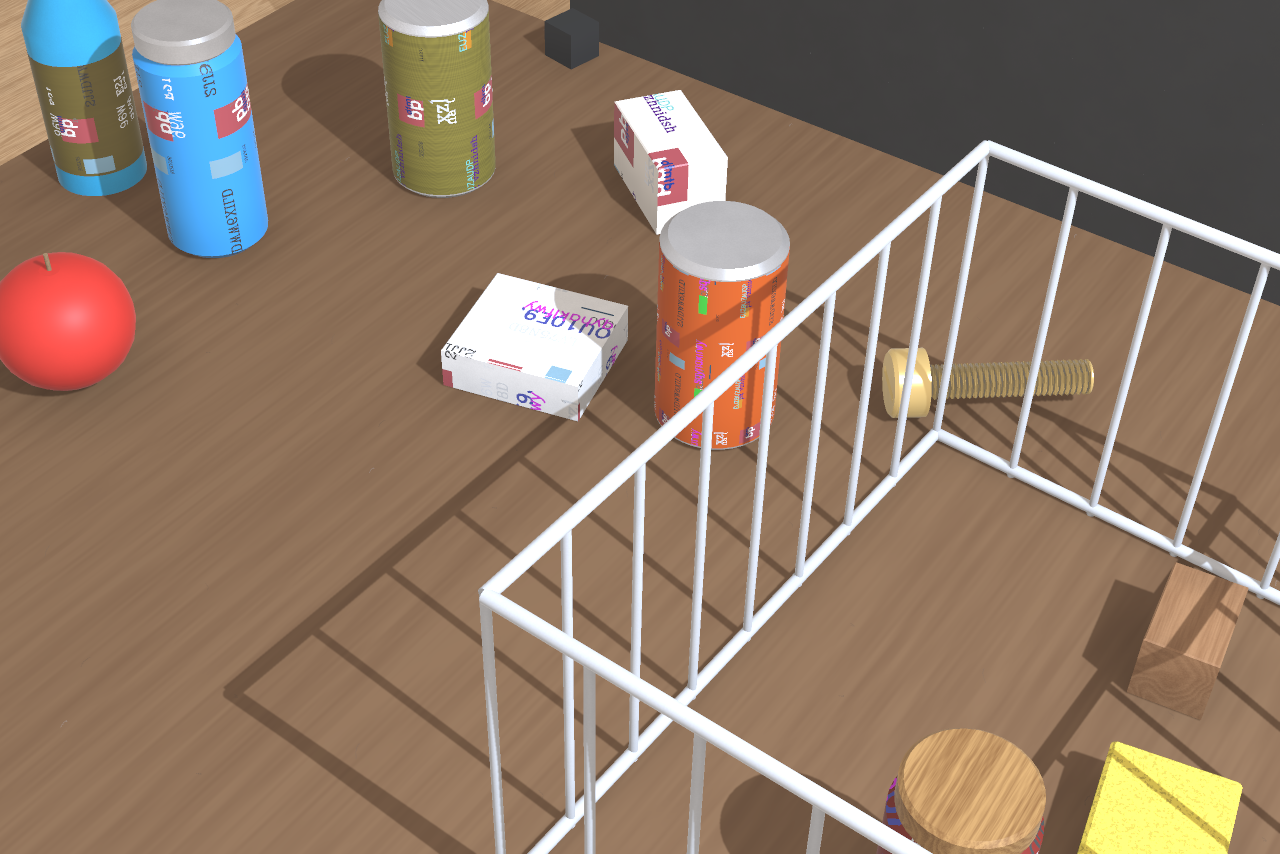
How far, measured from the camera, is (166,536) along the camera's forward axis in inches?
35.41

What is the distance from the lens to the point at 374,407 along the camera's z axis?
3.197 feet

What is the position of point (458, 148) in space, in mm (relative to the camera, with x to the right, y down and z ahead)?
(-112, -172, 1096)

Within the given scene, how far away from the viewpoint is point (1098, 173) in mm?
1391

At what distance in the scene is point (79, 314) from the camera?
3.071 ft

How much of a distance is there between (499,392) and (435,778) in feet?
0.836

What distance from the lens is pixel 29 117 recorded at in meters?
2.393

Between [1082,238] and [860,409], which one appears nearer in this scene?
[860,409]

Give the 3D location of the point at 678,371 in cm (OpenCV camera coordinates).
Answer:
(2.0, -2.9, 92.2)

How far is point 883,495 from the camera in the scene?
0.923 m

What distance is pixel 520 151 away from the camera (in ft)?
3.814

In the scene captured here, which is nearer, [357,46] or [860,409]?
[860,409]

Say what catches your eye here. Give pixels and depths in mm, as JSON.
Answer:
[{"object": "jar", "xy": [200, 126], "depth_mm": 1003}, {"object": "bolt", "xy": [977, 380], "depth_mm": 963}]

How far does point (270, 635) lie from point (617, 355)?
0.876ft

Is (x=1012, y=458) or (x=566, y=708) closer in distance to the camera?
(x=566, y=708)

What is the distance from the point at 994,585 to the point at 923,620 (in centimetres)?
4.5

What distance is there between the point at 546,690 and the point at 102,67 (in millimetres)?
498

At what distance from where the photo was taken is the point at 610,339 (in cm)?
98.6
